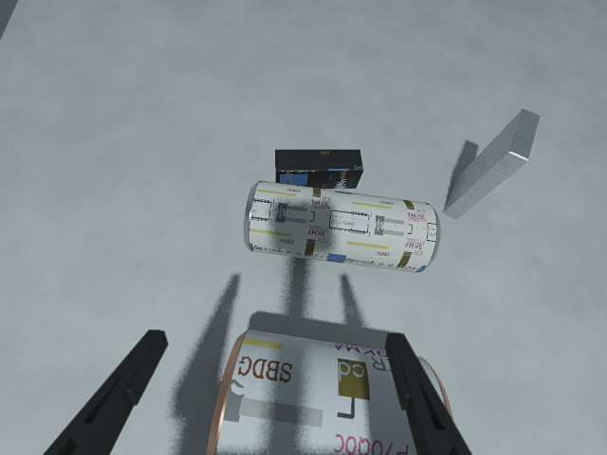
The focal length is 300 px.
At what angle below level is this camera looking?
65 degrees
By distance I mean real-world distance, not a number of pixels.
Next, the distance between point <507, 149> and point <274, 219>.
159 millimeters
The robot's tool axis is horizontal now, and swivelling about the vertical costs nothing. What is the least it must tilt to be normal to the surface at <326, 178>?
0 degrees
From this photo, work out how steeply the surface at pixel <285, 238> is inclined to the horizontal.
54 degrees
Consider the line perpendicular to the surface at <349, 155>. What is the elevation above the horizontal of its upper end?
90 degrees
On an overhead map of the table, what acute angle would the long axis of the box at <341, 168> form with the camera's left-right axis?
3 degrees
